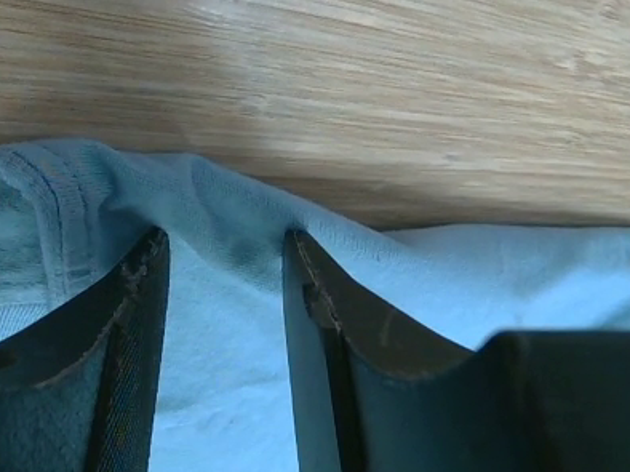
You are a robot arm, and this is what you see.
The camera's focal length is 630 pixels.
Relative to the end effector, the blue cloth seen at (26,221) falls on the left.
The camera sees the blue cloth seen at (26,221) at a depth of 132 mm.
